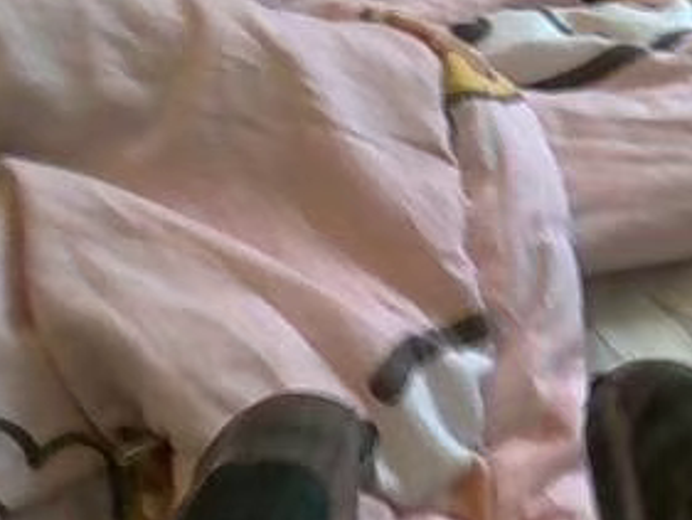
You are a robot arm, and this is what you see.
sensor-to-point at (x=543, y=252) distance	0.330 metres
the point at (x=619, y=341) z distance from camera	0.359 metres
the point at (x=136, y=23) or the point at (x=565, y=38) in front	the point at (x=136, y=23)
